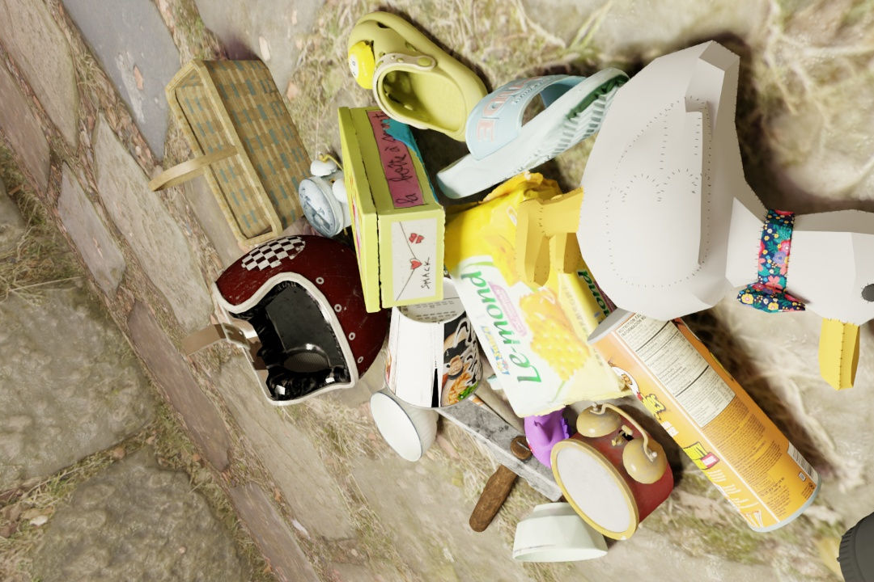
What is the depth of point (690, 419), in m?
0.601
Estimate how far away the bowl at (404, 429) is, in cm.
110.5
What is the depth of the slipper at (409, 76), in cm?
75.0
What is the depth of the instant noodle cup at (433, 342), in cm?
88.6
